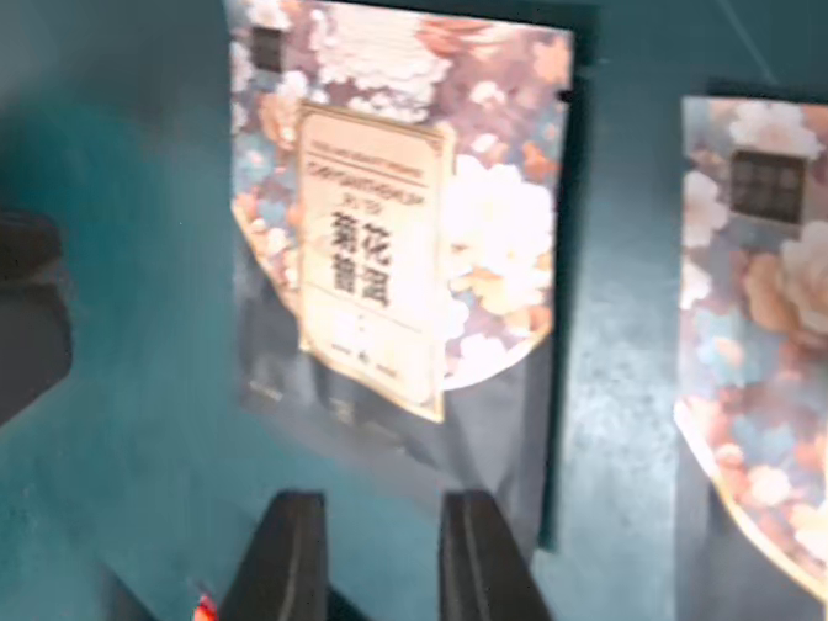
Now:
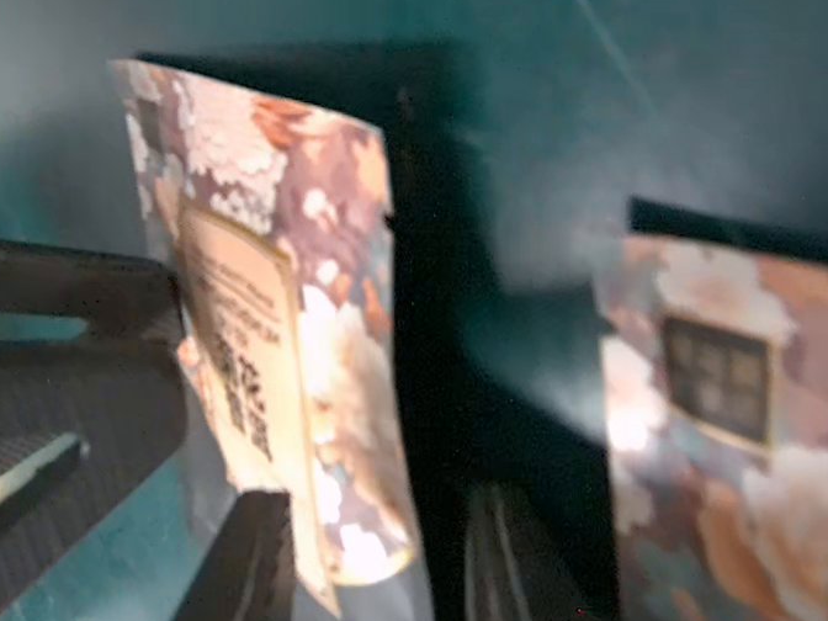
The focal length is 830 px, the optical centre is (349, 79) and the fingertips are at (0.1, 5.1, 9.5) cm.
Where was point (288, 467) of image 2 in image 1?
[409, 303]
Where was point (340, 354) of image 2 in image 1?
[486, 205]
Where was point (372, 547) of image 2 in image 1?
[492, 348]
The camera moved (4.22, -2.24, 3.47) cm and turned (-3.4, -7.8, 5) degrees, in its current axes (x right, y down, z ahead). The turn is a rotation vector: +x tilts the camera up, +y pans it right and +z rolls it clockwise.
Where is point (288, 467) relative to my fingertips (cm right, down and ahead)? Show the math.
In image 1: (409, 303)
Lens distortion: small
Without the rotation = (409, 303) rotated by (3.4, 7.8, -5) degrees = (540, 244)
Shift in x = 540 - 288 = 252 px
Pixels from centre = 540 - 349 = 191 px
Depth = (focal length * move right - pixels from centre * move ahead) / shift = (830 * 4.22 - 191 * 3.47) / 252 = (3502.6 - 662.77) / 252 = 2839.83 / 252 = 11.3 cm
Right of the camera ≈ -0.8 cm
Down from the camera ≈ 4.9 cm
From the fingertips = (right, down, depth) - fingertips = (-0.8, 4.9, 11.3) - (0.1, 5.1, 9.5) = (-0.9, -0.2, 1.8) cm
Between the fingers? no
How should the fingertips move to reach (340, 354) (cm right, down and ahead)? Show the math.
In image 1: (486, 205)
Lens distortion: small
Without the rotation = (486, 205) rotated by (3.4, 7.8, -5) degrees = (613, 141)
Shift in x = 613 - 340 = 273 px
Pixels from centre = 613 - 349 = 264 px
Depth = (focal length * move right - pixels from centre * move ahead) / shift = (830 * 4.22 - 264 * 3.47) / 273 = (3502.6 - 916.08) / 273 = 2586.52 / 273 = 9.5 cm
Right of the camera ≈ -0.1 cm
Down from the camera ≈ 2.9 cm
From the fingertips = (right, down, depth) - fingertips = (-0.1, 2.9, 9.5) - (0.1, 5.1, 9.5) = (-0.2, -2.2, 0.0) cm
Between the fingers? no
